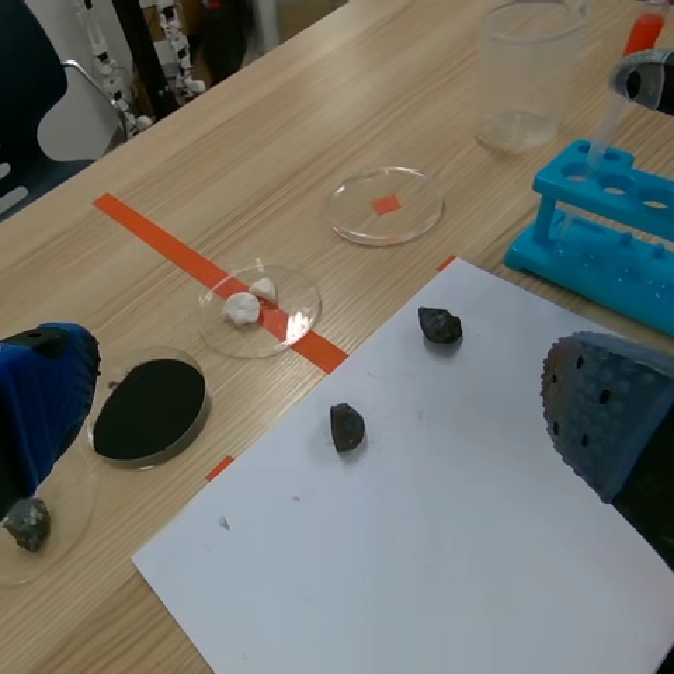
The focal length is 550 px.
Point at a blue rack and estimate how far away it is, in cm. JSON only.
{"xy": [641, 280], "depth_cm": 33.5}
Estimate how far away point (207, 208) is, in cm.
49.6
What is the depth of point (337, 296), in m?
0.40
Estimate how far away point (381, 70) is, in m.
0.59
